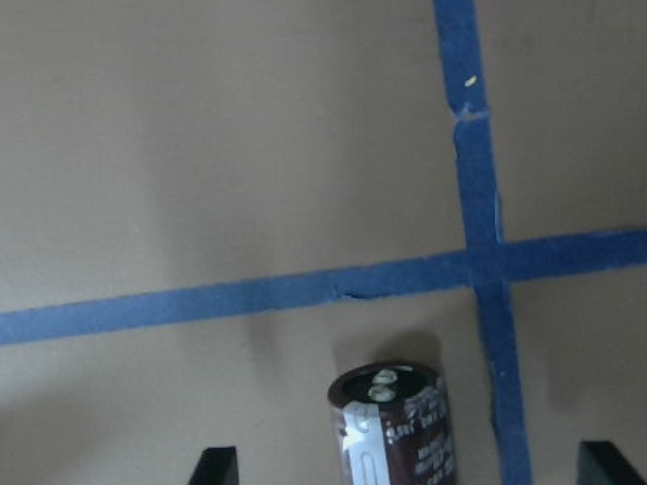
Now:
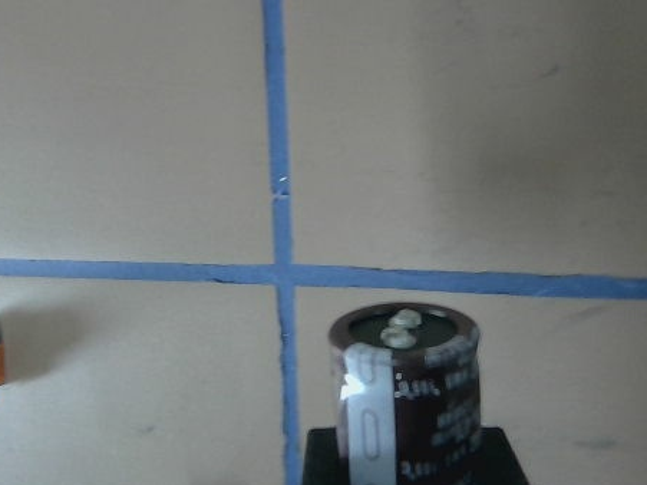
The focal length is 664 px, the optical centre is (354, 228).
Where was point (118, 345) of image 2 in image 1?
[171, 443]
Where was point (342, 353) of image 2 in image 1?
moved
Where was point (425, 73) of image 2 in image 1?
out of view
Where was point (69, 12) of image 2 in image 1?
out of view
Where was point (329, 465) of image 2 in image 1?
on the gripper
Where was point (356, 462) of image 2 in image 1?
moved
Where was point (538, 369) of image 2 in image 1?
out of view
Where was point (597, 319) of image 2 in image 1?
out of view
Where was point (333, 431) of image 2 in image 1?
on the gripper
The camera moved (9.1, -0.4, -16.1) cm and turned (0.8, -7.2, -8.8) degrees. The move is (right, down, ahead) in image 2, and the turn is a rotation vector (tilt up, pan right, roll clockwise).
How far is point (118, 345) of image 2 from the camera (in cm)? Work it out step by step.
Same point in image 1: (171, 443)
Lens distortion: small
Corrected for the turn = (171, 443) rotated by (-0.8, 7.2, 8.8) degrees = (227, 423)
Disparity in x = 227 - 118 = 109 px
Pixels from centre = 227 - 354 = -127 px
Depth = (focal length × move right - pixels from centre × move ahead) / disparity = (664 × 9.1 - (-127) × (-16.1)) / 109 = (6042.4 - 2044.7) / 109 = 3997.7 / 109 = 36.7 cm
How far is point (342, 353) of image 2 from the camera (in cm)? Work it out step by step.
Same point in image 1: it moved, so can't triangulate
Depth ≈ 13.1 cm
